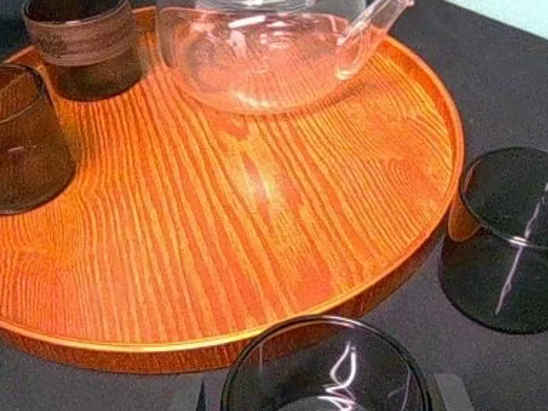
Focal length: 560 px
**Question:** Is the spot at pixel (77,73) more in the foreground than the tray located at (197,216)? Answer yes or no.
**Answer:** no

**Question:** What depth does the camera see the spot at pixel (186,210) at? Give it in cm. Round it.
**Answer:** 32 cm

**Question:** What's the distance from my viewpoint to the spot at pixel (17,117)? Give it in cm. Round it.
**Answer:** 29 cm

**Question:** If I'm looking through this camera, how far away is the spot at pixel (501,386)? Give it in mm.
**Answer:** 233 mm

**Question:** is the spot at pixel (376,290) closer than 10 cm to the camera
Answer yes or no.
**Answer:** no

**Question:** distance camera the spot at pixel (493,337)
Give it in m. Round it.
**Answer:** 0.25 m

